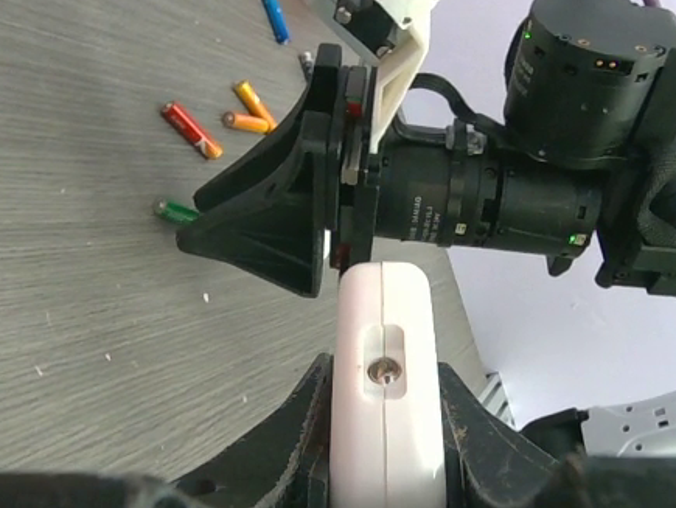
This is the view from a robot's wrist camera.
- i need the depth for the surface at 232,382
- Roughly 13.8 inches from the viewpoint.
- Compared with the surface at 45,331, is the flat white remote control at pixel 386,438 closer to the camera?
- yes
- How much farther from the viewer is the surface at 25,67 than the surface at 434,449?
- 8.3 inches, approximately.
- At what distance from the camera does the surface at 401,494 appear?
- Somewhere near 3.2 inches.
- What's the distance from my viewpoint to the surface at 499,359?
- The depth is 33.3 inches.
